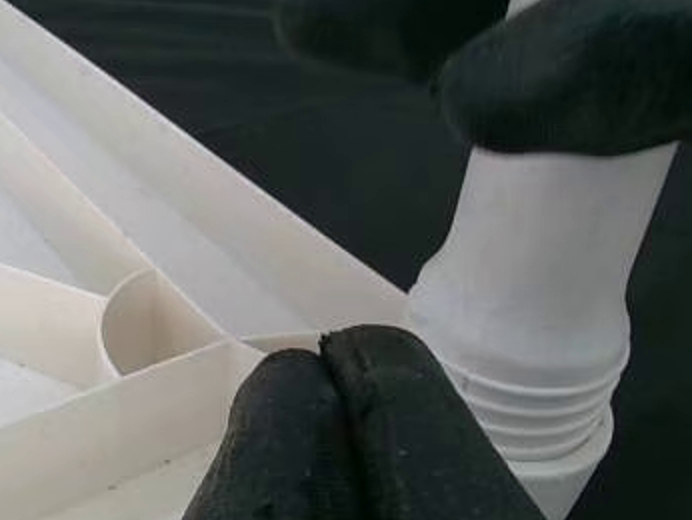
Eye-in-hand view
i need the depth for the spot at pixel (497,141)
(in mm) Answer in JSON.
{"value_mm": 121}
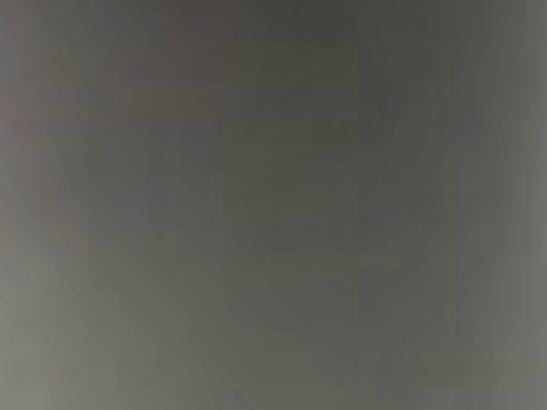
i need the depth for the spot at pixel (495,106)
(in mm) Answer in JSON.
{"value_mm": 53}
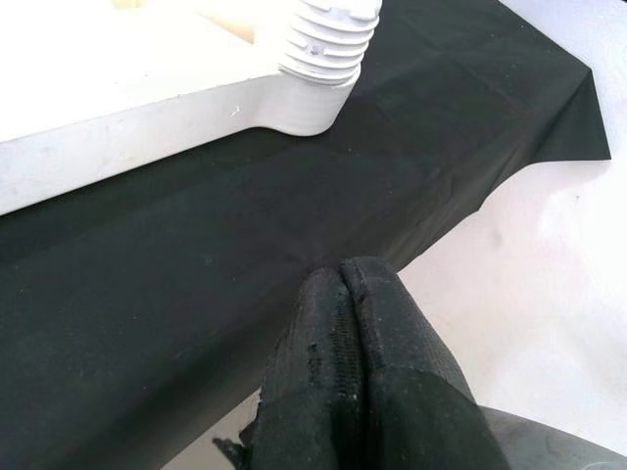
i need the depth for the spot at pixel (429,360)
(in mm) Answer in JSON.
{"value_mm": 62}
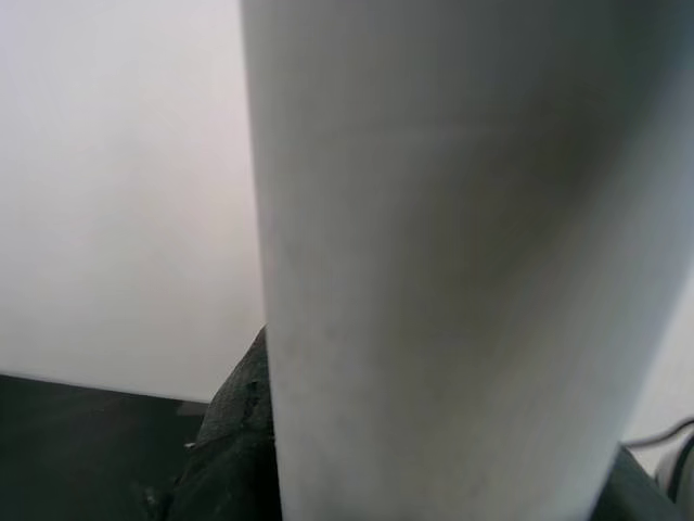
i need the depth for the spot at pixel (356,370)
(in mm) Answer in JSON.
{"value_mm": 69}
